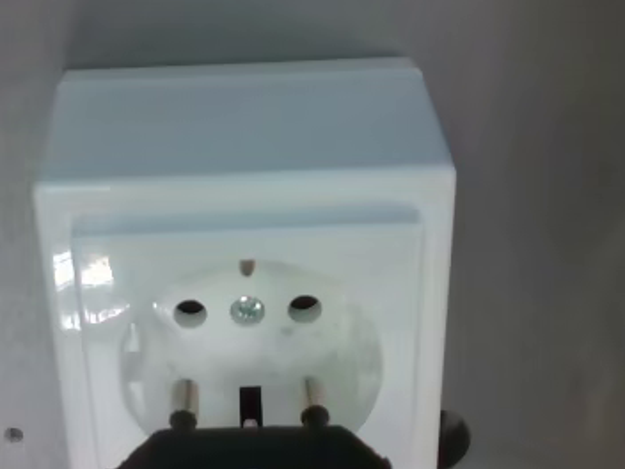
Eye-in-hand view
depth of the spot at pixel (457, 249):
21.3cm
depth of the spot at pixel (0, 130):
19.3cm
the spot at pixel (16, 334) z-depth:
21.4cm
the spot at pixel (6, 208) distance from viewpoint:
20.0cm
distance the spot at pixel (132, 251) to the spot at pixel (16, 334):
7.0cm
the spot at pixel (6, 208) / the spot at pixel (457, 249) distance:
8.8cm
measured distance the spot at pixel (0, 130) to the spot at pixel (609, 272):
12.1cm
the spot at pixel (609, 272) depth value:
21.8cm
